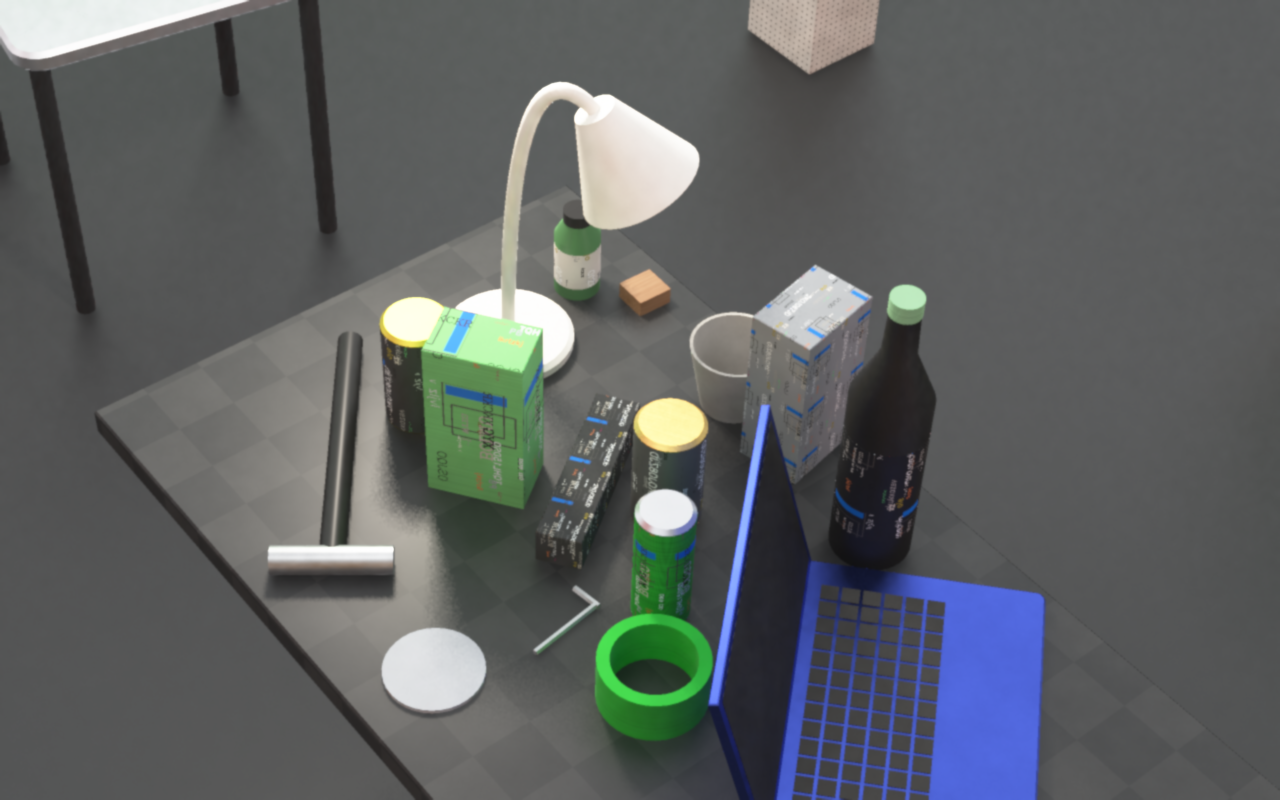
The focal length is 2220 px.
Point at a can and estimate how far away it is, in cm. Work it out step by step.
Location: (663, 554)
Opposite edges: (633, 552), (693, 556)
Size in pixels = sqrt((693 - 633)^2 + (556 - 552)^2) = 60 px
Real size: about 5.2 cm
Distance = focal length * real size / size in pixels = 2220 * 5.2 / 60 = 192.4 cm
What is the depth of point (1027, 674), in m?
1.923
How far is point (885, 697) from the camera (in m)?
1.899
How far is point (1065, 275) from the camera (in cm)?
333.1
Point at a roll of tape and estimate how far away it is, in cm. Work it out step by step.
Location: (659, 645)
Opposite edges: (651, 740), (656, 614)
Size in pixels = sqrt((656 - 651)^2 + (740 - 614)^2) = 126 px
Real size: about 10.9 cm
Distance = focal length * real size / size in pixels = 2220 * 10.9 / 126 = 192.0 cm
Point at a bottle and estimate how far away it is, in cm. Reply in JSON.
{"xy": [576, 254], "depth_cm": 221.4}
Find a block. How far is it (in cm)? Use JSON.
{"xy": [644, 292], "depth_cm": 224.3}
